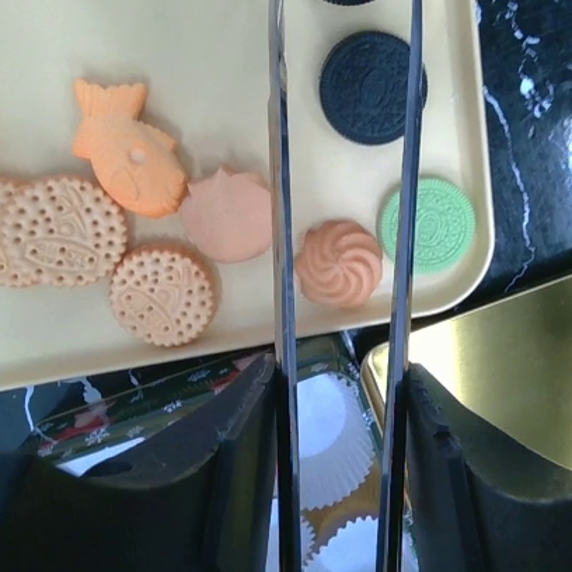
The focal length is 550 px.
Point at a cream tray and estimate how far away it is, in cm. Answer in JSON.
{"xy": [41, 348], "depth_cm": 26.0}
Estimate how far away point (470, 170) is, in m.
0.25
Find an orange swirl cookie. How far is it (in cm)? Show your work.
Location: (337, 262)
Edges: (338, 219), (338, 307)
Size in pixels = 307 - 219 = 88 px
True size: about 4.1 cm
Depth = focal length * true size / size in pixels = 550 * 4.1 / 88 = 25.6 cm
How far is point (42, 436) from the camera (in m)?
0.25
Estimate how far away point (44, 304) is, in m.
0.25
